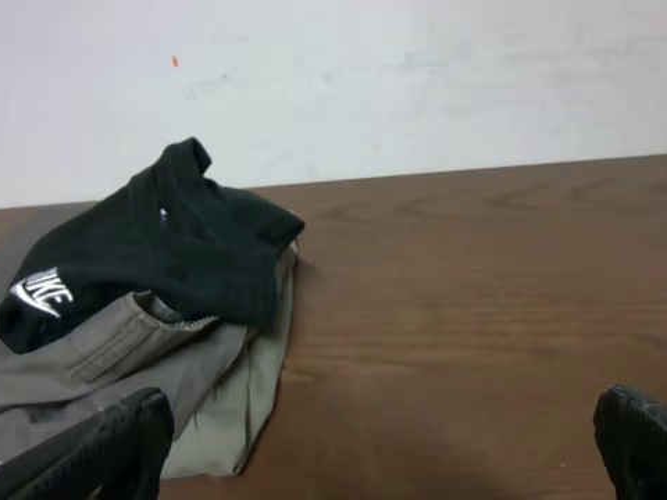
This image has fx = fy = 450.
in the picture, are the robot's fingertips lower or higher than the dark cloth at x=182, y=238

Lower.

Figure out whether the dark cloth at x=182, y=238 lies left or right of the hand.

Left.

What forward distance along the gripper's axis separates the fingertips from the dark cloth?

20.0 cm.

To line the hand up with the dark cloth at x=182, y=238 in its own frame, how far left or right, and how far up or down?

13.4 cm to the left / 5.1 cm down.

